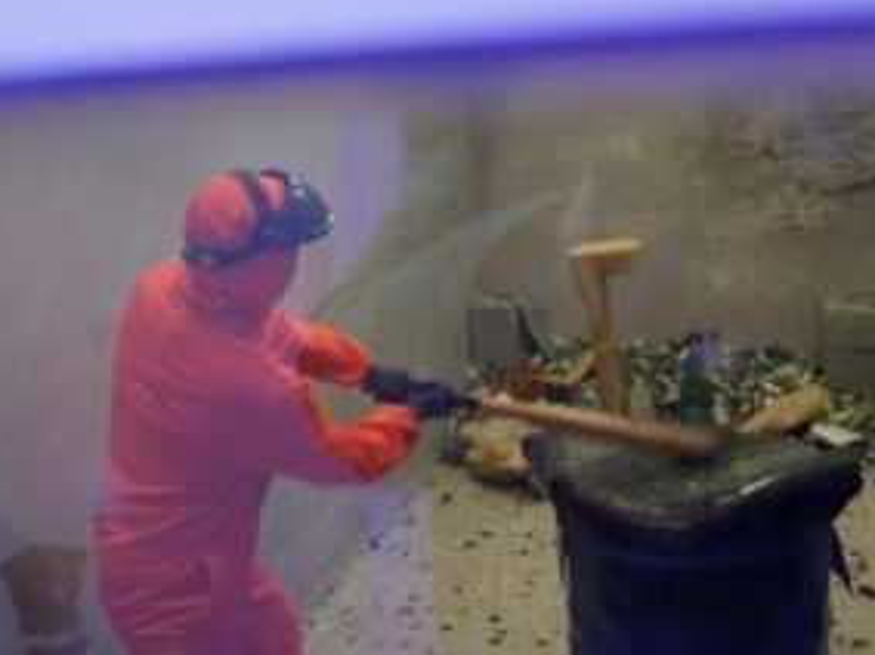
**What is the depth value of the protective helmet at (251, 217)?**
103.7in.

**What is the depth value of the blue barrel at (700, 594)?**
97.6in.

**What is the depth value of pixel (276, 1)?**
41.2in.

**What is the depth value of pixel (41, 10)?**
42.8in.

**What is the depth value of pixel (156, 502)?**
108.6in.

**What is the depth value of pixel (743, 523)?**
95.0in.

